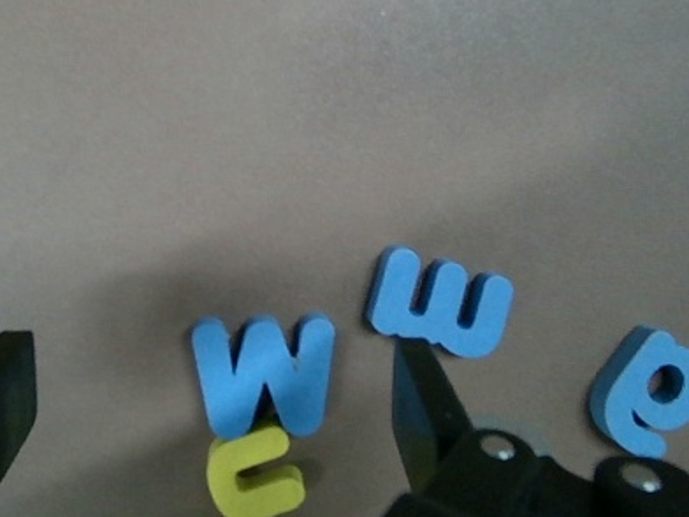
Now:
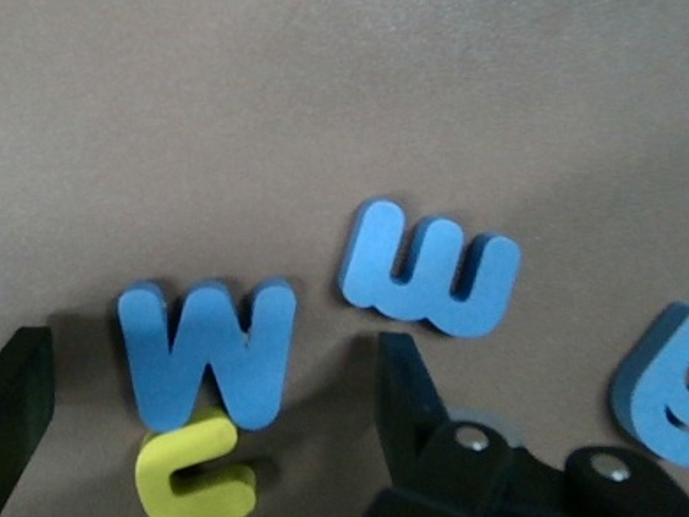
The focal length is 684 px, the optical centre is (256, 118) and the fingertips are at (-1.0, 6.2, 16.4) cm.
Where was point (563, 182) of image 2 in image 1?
[546, 229]
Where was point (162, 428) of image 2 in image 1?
[228, 436]
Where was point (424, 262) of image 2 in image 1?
[436, 297]
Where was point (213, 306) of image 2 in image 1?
[268, 336]
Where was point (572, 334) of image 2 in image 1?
[556, 354]
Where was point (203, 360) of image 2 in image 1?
[260, 380]
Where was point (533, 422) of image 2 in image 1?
[526, 426]
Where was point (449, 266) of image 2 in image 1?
[456, 299]
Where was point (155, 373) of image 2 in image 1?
[222, 392]
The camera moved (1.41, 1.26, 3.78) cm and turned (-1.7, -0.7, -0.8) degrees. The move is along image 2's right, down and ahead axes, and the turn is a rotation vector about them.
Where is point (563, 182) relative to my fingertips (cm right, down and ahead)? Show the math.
Match in image 1: (546, 229)
Lens distortion: small
Corrected for the turn = (546, 229) rotated by (1.7, 0.7, 0.8) degrees = (553, 213)
Parallax in y = 213 − 182 = 31 px
Pixels from centre = 213 − 118 = 95 px
Depth = (focal length × move down − pixels from centre × move ahead) / parallax = (684 × 1.26 − 95 × 3.78) / 31 = (861.84 − 359.1) / 31 = 502.74 / 31 = 16.2 cm
Right of the camera = (x − centre x) × depth / focal length = (563 − 256) × 16.2 / 684 = 7.3 cm
Down from the camera = (y − centre y) × depth / focal length = (182 − 118) × 16.2 / 684 = 1.5 cm
From the fingertips = (right, down, depth) − fingertips = (7.3, 1.5, 16.2) − (-1.0, 6.2, 16.4) = (8.3, -4.7, -0.2) cm
Would the fingertips close on that exact spot? no
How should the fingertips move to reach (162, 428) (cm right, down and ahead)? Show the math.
Match in image 1: (228, 436)
Lens distortion: small
Corrected for the turn = (228, 436) rotated by (1.7, 0.7, 0.8) degrees = (232, 411)
Parallax in x = 232 − 162 = 70 px
Pixels from centre = 232 − 256 = -24 px
Depth = (focal length × move right − pixels from centre × move ahead) / parallax = (684 × 1.41 − (-24) × 3.78) / 70 = (964.44 − (-90.72)) / 70 = 1055.16 / 70 = 15.1 cm
Right of the camera = (x − centre x) × depth / focal length = (162 − 256) × 15.1 / 684 = -2.1 cm
Down from the camera = (y − centre y) × depth / focal length = (428 − 118) × 15.1 / 684 = 6.8 cm
From the fingertips = (right, down, depth) − fingertips = (-2.1, 6.8, 15.1) − (-1.0, 6.2, 16.4) = (-1.1, 0.6, -1.3) cm
Would the fingertips close on that exact spot? yes
